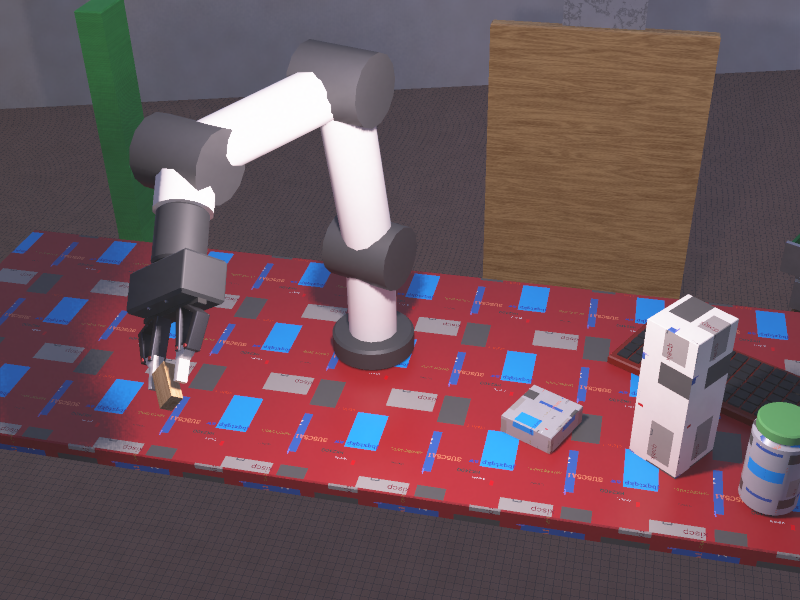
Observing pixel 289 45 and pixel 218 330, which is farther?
pixel 289 45

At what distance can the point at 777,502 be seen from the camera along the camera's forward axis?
47.85 inches

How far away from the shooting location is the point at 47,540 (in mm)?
2470

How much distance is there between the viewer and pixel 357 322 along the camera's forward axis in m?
1.47

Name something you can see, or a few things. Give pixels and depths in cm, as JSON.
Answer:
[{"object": "box", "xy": [682, 384], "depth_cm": 121.5}]

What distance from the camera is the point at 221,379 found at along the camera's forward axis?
1.48 meters

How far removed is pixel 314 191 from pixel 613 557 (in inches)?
79.50

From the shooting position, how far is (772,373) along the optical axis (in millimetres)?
1435

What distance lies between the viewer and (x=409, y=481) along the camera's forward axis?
1.30 m

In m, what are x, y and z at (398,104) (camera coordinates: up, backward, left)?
(0.878, -4.603, 0.007)

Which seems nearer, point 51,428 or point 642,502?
point 642,502

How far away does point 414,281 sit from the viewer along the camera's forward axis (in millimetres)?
1681

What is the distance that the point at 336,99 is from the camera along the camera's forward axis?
1.21m

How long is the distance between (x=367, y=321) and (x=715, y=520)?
0.54m

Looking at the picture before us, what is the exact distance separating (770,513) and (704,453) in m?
0.12

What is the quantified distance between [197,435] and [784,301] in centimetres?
240.1

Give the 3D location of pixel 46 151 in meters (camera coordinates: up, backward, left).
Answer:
(0.618, -4.270, 1.472)
